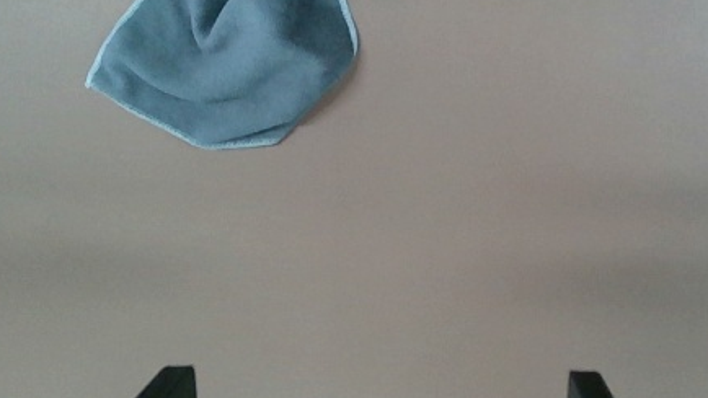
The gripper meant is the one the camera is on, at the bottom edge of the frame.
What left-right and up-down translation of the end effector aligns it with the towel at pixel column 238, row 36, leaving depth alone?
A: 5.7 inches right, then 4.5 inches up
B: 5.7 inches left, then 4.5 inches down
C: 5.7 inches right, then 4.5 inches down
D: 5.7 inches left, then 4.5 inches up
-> D
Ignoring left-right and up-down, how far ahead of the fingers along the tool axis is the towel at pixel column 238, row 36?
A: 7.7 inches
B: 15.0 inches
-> B
